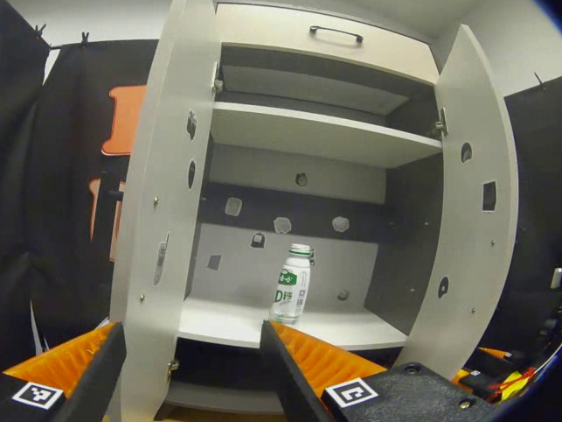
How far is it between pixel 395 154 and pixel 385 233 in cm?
24.5

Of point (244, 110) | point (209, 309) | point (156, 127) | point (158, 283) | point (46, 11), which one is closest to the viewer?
point (156, 127)

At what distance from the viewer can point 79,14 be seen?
28.93 inches

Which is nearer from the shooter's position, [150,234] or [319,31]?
[150,234]

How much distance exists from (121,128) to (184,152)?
26.05 inches

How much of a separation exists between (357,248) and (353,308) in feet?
0.630

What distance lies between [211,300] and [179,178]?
0.458 m

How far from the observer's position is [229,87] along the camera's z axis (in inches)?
27.71

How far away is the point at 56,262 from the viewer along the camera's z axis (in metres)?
0.675

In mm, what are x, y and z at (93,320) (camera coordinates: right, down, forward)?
(-602, 446, 732)

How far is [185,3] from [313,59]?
15.81 inches

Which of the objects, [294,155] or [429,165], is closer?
[429,165]

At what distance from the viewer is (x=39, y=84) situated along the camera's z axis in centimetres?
61.7

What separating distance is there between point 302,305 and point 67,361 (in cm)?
41.7

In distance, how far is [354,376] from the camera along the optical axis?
9.4 centimetres

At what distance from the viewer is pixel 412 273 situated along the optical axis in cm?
56.8

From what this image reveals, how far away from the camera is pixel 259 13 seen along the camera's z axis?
0.487m

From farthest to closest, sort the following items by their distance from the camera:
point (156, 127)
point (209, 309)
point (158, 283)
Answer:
point (209, 309)
point (158, 283)
point (156, 127)

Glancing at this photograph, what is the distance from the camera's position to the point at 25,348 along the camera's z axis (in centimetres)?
55.0

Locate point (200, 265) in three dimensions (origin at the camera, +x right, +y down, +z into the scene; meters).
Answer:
(-0.203, 0.164, 0.694)

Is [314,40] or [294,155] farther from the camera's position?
[294,155]

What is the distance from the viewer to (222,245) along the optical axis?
0.704m

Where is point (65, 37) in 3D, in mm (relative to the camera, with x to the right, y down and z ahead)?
(-871, -900, 729)
